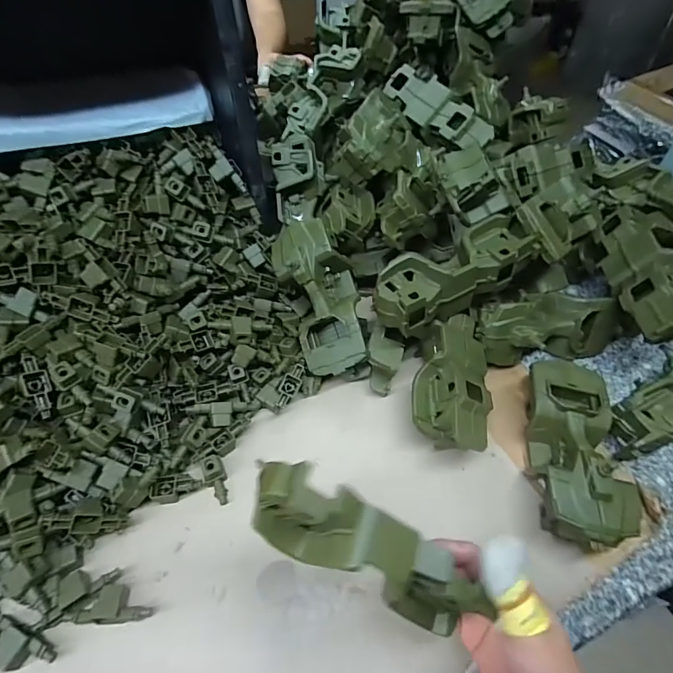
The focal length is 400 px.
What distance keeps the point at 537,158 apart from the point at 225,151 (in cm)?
42.7

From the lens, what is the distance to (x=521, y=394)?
1.557 feet

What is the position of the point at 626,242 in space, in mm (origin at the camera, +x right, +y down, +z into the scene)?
(342, -110, 477)

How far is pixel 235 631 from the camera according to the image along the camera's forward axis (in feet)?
1.094

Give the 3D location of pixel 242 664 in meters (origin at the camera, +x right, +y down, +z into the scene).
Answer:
(-0.075, 0.260, 0.320)

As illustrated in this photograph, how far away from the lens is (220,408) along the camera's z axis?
0.422 m

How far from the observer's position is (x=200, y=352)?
17.18 inches

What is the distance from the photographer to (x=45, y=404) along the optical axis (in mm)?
381

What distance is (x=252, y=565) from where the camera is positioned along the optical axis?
1.191 ft

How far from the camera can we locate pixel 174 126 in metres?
0.461

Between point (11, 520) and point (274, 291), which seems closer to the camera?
point (11, 520)

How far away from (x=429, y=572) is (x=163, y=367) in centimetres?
31.5

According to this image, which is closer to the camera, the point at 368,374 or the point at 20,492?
the point at 20,492

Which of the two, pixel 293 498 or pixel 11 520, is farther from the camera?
pixel 11 520

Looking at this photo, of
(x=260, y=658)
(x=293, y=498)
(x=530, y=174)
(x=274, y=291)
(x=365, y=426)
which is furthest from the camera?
(x=530, y=174)

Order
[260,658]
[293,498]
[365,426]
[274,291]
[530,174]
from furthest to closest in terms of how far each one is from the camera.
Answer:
[530,174] > [274,291] > [365,426] > [260,658] > [293,498]

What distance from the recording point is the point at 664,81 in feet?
3.643

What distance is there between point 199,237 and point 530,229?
37.6cm

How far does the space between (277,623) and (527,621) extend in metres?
0.200

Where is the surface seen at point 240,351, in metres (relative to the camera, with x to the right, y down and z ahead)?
(-0.105, 0.016, 0.445)

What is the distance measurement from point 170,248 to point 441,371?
331 mm

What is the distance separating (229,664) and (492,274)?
1.386 feet

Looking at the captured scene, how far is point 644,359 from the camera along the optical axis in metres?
0.513
